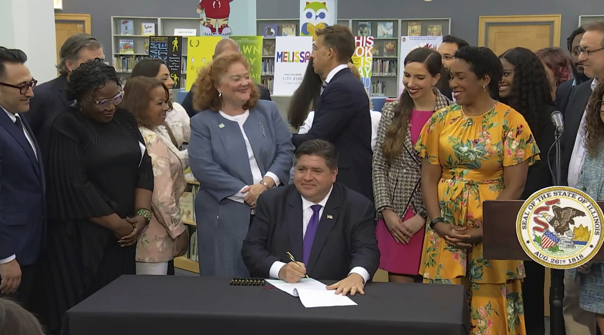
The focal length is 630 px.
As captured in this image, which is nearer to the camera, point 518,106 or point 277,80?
point 518,106

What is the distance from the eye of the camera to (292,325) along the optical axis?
6.59 ft

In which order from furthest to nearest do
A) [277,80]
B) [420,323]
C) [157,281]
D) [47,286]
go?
[277,80], [47,286], [157,281], [420,323]

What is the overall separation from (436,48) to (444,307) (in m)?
6.64

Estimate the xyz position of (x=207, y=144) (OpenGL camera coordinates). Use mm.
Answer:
(-469, 115, -3135)

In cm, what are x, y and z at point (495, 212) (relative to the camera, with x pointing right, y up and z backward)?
(69, -16, -225)

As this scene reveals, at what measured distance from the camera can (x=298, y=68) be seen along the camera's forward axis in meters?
6.03

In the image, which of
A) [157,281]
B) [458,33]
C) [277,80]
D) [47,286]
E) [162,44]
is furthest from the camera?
[458,33]

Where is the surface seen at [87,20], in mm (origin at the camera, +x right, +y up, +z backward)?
(-4540, 3116, -13312)

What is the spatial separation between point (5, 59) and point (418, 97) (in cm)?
185

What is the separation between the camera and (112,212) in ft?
9.30

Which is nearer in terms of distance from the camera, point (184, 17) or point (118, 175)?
point (118, 175)

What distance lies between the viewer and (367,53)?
289 inches

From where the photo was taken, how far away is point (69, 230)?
9.19 feet

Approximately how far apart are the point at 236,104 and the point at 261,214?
28.5 inches

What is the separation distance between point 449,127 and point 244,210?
1055 millimetres

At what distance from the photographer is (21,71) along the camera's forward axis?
2.64 meters

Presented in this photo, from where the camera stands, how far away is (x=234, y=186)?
3.05 meters

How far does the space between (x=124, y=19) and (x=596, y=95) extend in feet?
39.5

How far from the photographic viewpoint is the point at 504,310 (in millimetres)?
2723

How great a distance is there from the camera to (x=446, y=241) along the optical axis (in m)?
2.76

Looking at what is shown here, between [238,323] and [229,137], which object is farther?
[229,137]

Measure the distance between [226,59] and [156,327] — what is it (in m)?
1.55
